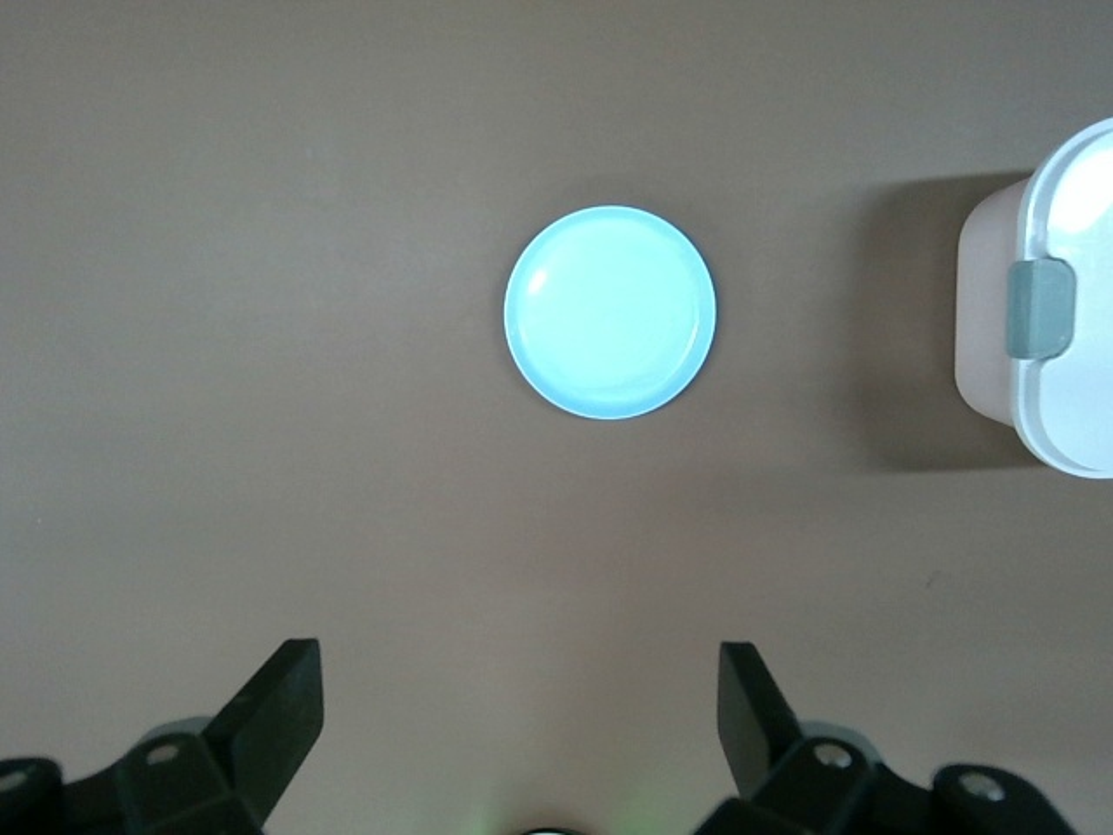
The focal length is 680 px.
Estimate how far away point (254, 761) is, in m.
0.12
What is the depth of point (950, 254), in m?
0.58
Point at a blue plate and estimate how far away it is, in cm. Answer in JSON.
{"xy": [609, 294], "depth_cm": 60.0}
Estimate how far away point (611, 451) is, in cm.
63.0
